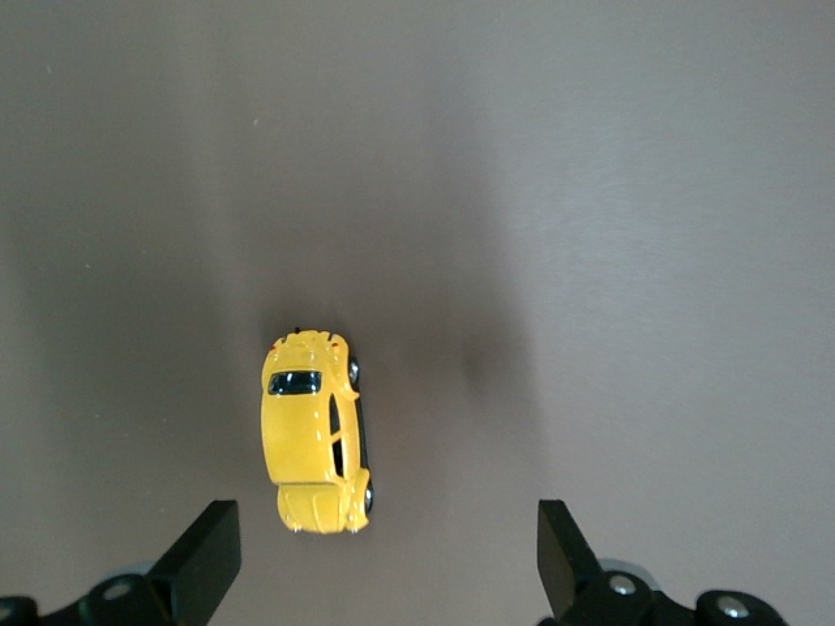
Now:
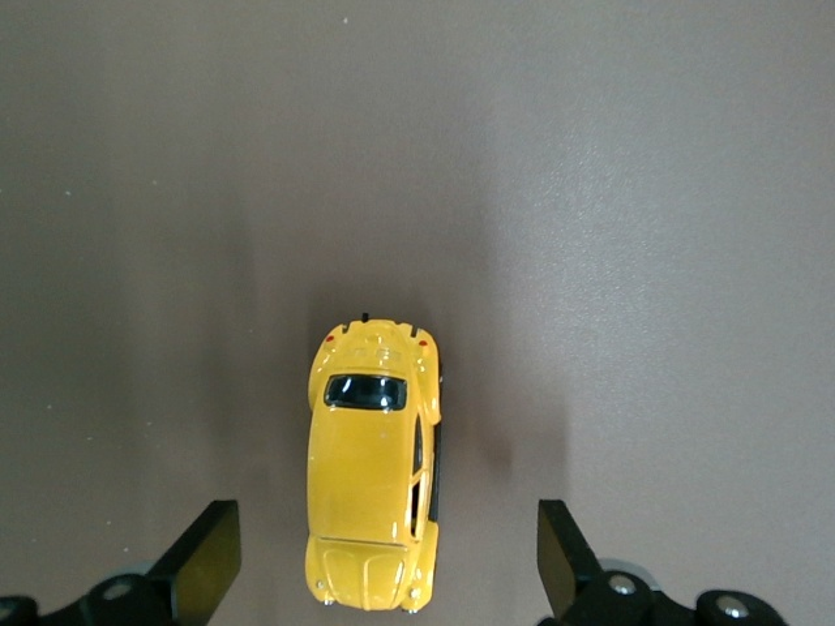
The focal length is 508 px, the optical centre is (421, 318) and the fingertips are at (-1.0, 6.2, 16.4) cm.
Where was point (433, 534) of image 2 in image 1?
[364, 476]
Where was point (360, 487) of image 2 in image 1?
[297, 447]
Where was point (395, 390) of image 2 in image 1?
[314, 379]
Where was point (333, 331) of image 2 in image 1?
[275, 342]
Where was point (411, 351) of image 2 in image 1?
[326, 351]
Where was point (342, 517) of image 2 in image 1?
[289, 467]
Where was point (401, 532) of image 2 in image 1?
[330, 475]
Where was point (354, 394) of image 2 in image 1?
[287, 385]
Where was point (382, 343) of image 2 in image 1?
[308, 348]
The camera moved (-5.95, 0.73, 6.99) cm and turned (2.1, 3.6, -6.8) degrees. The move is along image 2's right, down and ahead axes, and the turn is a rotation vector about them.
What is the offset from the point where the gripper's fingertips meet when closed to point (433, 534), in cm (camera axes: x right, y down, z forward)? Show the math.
In image 1: (364, 476)
Lens distortion: small
Without the rotation = (364, 476) rotated by (-2.1, -3.6, 6.8) degrees = (311, 488)
Shift in x = 311 − 433 = -122 px
Pixels from centre = 311 − 421 = -110 px
Depth = (focal length × move right − pixels from centre × move ahead) / shift = (508 × (-5.95) − (-110) × 6.99) / (-122) = (-3022.6 − (-768.9)) / (-122) = -2253.7 / (-122) = 18.5 cm
Right of the camera = (x − centre x) × depth / focal length = (433 − 421) × 18.5 / 508 = 0.4 cm
Down from the camera = (y − centre y) × depth / focal length = (534 − 318) × 18.5 / 508 = 7.9 cm
From the fingertips = (right, down, depth) − fingertips = (0.4, 7.9, 18.5) − (-1.0, 6.2, 16.4) = (1.4, 1.7, 2.1) cm
Between the fingers? no
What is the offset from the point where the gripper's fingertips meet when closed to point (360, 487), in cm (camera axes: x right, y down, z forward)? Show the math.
In image 1: (297, 447)
Lens distortion: small
Without the rotation = (297, 447) rotated by (-2.1, -3.6, 6.8) degrees = (245, 452)
Shift in x = 245 − 360 = -115 px
Pixels from centre = 245 − 421 = -176 px
Depth = (focal length × move right − pixels from centre × move ahead) / shift = (508 × (-5.95) − (-176) × 6.99) / (-115) = (-3022.6 − (-1230.24)) / (-115) = -1792.36 / (-115) = 15.6 cm
Right of the camera = (x − centre x) × depth / focal length = (360 − 421) × 15.6 / 508 = -1.9 cm
Down from the camera = (y − centre y) × depth / focal length = (487 − 318) × 15.6 / 508 = 5.2 cm
From the fingertips = (right, down, depth) − fingertips = (-1.9, 5.2, 15.6) − (-1.0, 6.2, 16.4) = (-0.9, -1.0, -0.8) cm
Between the fingers? maybe
